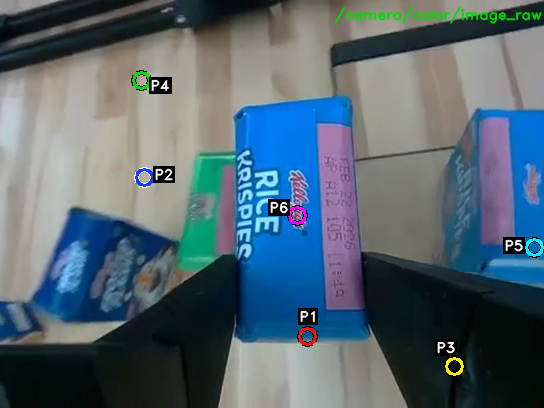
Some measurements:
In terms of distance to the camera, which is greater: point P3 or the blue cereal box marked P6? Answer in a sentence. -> Of point P3 and the blue cereal box marked P6, the one farther from the camera is the blue cereal box marked P6.
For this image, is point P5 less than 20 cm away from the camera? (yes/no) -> Yes
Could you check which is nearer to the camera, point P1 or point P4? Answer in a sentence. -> Comparing point P1 and point P4, the smaller distance from the camera belongs to point P1.
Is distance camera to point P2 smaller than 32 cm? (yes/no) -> No
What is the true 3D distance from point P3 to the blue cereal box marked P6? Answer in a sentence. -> Going straight from point P3 to the blue cereal box marked P6 covers 5.4 cm.
